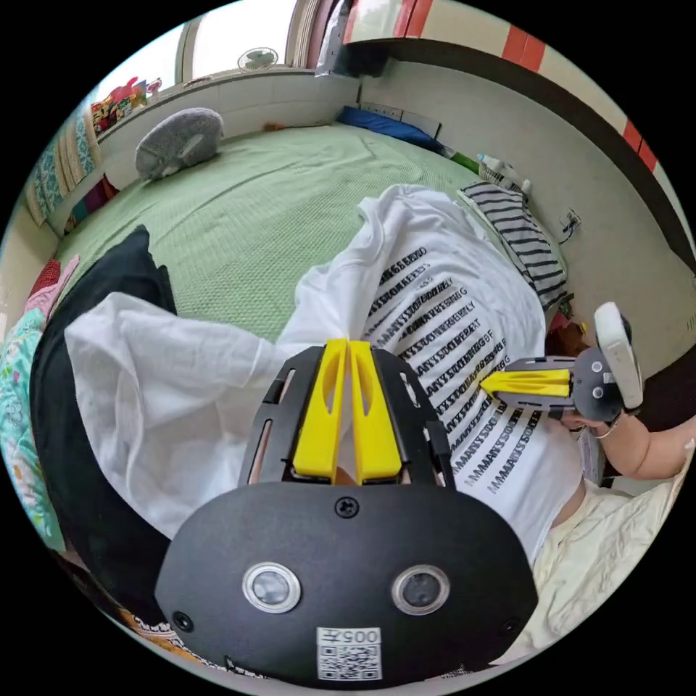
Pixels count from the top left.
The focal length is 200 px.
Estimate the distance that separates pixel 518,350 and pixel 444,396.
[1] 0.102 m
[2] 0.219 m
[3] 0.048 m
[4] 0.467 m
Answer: 2
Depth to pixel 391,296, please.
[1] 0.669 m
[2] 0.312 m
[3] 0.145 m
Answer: 2
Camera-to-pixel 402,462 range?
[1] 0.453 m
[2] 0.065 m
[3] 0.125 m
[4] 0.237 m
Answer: 2
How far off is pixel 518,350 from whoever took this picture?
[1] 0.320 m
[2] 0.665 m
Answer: 1
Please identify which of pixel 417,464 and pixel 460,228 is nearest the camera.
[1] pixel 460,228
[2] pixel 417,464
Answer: 2
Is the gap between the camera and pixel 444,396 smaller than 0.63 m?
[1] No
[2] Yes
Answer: 2
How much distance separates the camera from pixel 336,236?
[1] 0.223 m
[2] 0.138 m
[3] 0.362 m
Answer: 3
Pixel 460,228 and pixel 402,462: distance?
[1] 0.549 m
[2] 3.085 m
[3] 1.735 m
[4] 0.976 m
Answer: 1
